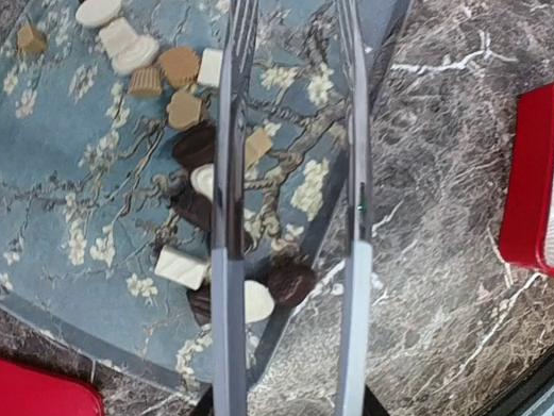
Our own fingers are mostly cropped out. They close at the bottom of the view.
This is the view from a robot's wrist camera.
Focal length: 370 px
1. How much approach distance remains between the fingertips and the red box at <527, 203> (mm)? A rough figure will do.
191 mm.
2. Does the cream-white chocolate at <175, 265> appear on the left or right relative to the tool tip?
Left.
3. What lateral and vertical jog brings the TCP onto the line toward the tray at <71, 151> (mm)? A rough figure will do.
Left: 162 mm, up: 24 mm.
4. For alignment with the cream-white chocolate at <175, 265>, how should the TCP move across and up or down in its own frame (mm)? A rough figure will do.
Left: 75 mm, down: 50 mm.
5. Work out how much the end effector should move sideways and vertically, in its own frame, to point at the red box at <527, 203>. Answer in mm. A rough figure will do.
Right: 219 mm, down: 23 mm.
